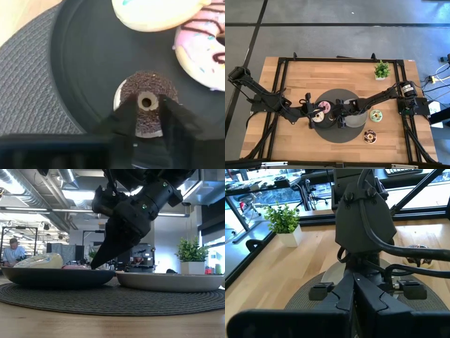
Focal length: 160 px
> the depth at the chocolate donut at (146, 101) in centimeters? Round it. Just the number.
11
